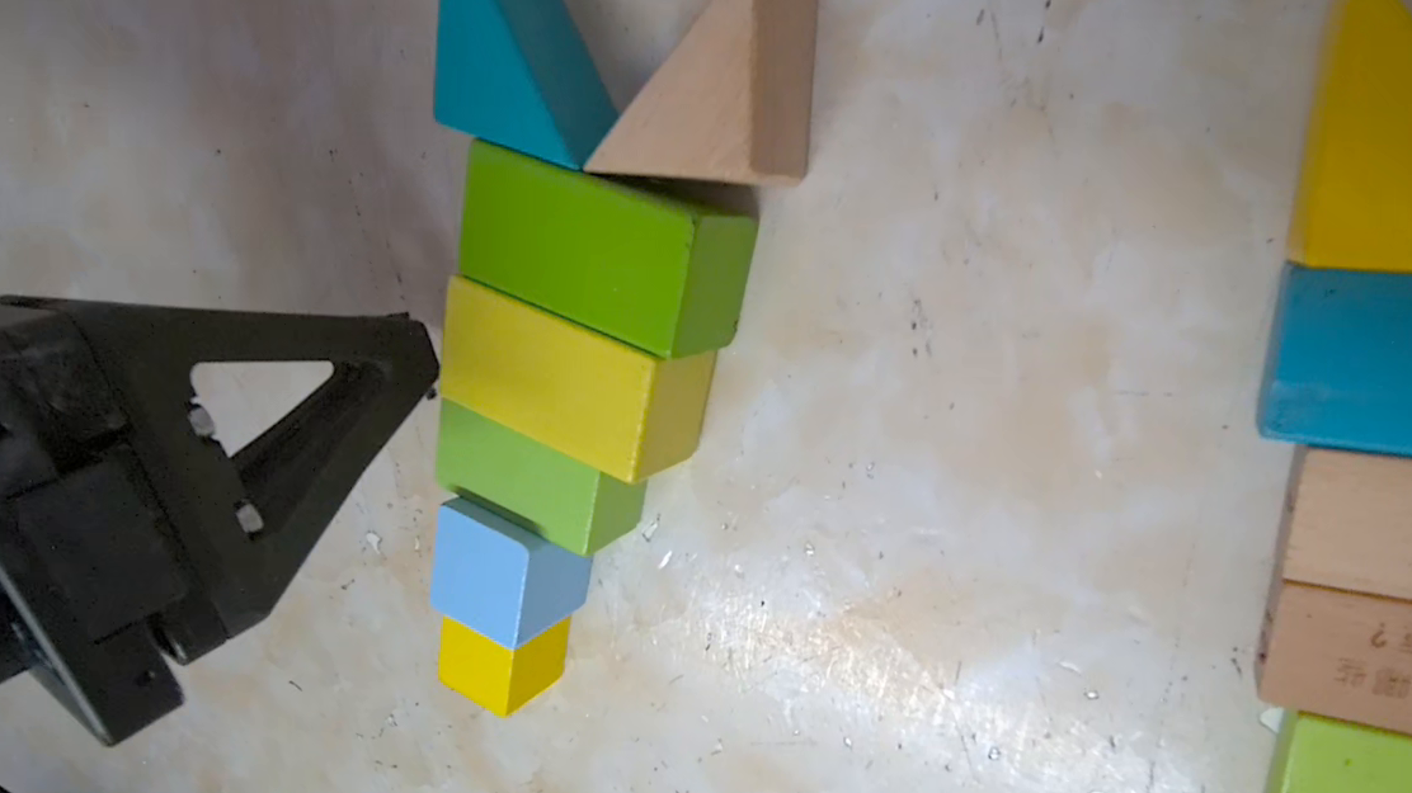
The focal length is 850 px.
### how wide the yellow cube seen at 606,402 is? Roughly is fine. Answer in a sentence.
That'd be about 28 millimeters.

### Let me know the length of the yellow cube seen at 606,402. Roughly is fine. Answer in a sentence.
I'd say 65 millimeters.

